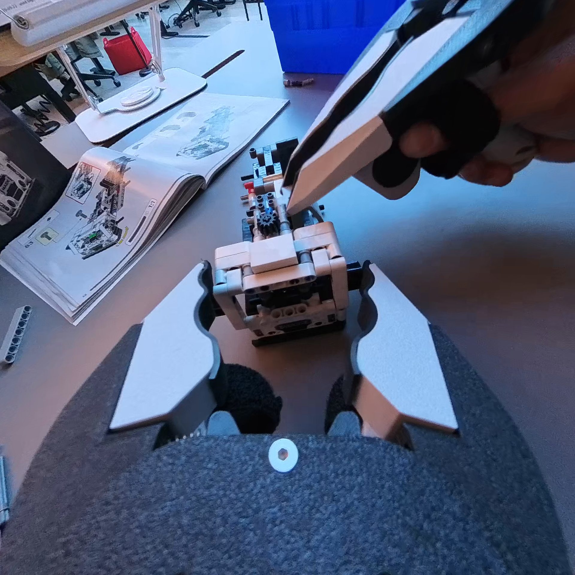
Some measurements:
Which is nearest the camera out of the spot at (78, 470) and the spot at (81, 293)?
The spot at (78, 470).

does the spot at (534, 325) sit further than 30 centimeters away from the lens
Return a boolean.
False

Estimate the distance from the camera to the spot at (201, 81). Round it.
44 centimeters.

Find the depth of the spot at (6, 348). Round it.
20 centimeters.

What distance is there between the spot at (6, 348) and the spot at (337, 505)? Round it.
30 centimeters.

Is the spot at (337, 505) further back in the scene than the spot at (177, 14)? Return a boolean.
False

